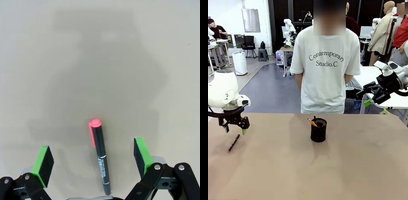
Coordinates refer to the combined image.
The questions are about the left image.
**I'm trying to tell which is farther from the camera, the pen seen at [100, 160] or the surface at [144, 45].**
the pen seen at [100, 160]

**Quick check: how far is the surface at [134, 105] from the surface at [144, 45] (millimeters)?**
approx. 65 millimeters

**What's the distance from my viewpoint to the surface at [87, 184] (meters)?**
approx. 0.207 meters

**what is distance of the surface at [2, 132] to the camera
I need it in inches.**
approx. 7.1 inches

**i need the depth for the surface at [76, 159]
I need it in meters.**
approx. 0.189 meters

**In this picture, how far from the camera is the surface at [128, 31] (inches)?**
approx. 5.4 inches

